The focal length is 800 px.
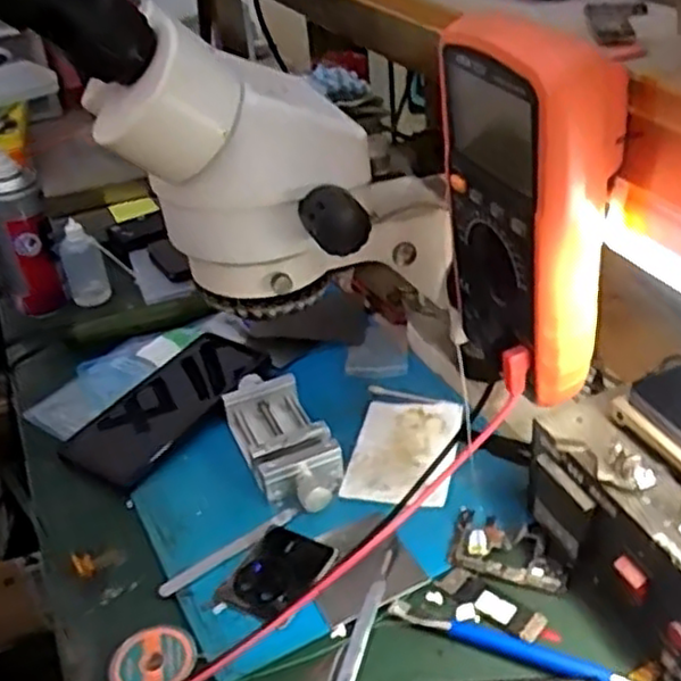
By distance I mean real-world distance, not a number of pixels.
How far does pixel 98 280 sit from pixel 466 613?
509mm

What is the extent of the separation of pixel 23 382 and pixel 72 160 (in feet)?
1.392

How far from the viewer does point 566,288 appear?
364 mm

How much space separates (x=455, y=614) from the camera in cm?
46.8

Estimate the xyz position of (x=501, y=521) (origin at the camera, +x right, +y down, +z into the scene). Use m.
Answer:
(0.108, 0.120, 0.530)

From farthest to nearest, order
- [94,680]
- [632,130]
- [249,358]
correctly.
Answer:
1. [249,358]
2. [94,680]
3. [632,130]

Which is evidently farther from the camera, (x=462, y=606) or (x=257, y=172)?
(x=462, y=606)

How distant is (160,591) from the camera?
49.5 cm

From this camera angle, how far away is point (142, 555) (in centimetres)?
53.1

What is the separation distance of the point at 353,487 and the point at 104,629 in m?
0.181

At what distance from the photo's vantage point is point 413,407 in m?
0.614

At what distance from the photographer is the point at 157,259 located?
2.731 ft

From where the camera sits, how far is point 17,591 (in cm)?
129.6

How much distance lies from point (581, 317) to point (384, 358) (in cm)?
30.9

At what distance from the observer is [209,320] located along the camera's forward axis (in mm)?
738

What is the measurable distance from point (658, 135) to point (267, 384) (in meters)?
0.363

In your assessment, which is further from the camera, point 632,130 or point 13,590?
point 13,590

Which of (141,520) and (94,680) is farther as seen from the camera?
(141,520)

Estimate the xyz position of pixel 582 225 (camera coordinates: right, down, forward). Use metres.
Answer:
(0.106, -0.050, 0.344)

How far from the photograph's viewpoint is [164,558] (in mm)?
524

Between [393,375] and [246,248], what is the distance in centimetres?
23.5

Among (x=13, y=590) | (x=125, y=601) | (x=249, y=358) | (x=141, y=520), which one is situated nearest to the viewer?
(x=125, y=601)

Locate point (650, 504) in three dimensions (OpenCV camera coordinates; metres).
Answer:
(0.162, 0.085, 0.411)
